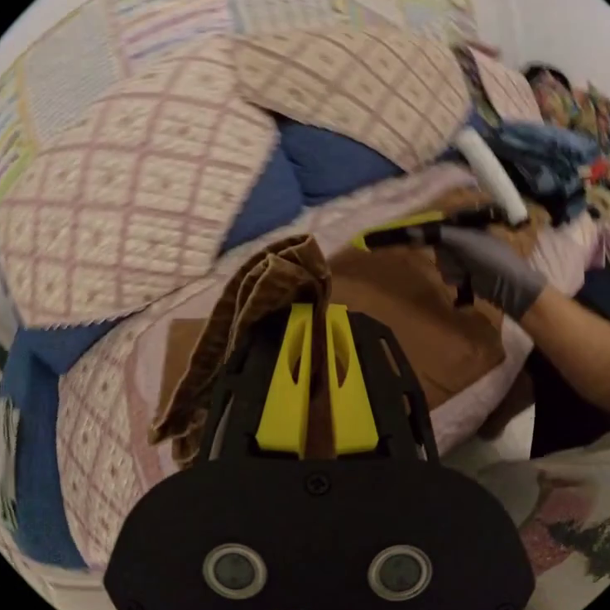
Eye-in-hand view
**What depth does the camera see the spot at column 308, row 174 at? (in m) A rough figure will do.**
1.12 metres.

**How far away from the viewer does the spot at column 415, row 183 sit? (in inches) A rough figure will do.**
Close to 48 inches.

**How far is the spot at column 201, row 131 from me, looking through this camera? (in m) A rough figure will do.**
The camera is 0.80 metres from the spot at column 201, row 131.

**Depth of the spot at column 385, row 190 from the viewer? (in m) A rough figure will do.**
Its depth is about 1.23 metres.

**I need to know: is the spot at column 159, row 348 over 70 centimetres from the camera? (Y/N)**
Y

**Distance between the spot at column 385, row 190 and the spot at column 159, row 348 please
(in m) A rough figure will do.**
Estimated: 1.43 metres.

